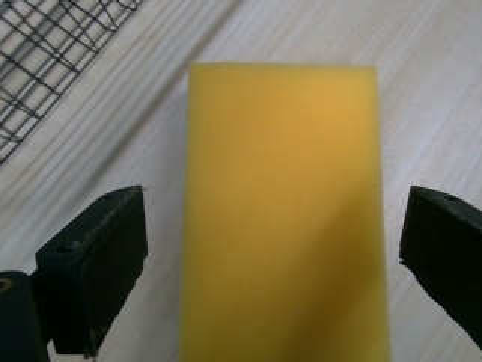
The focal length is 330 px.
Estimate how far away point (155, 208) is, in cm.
14.2
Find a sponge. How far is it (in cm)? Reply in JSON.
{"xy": [285, 151], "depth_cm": 11.4}
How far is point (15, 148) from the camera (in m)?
0.143
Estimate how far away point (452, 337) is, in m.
0.137
